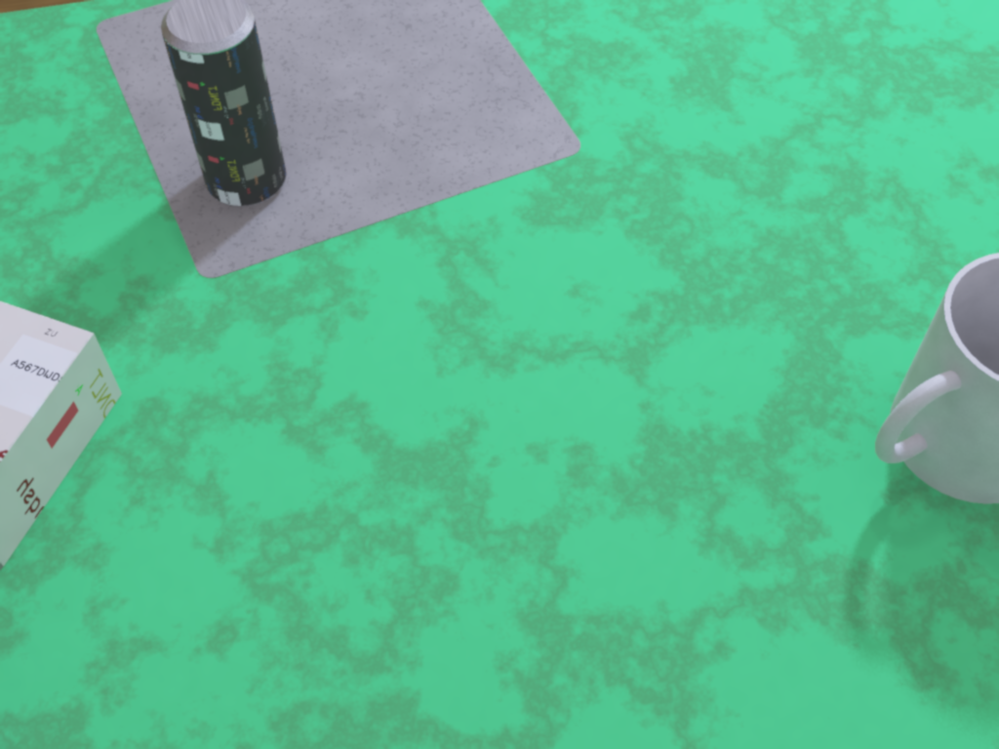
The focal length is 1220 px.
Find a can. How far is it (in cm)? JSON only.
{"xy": [225, 98], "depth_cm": 71.1}
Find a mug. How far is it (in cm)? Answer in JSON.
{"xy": [959, 389], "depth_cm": 61.0}
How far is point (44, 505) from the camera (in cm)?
66.6
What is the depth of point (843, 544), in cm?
65.3
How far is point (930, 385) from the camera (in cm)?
60.1
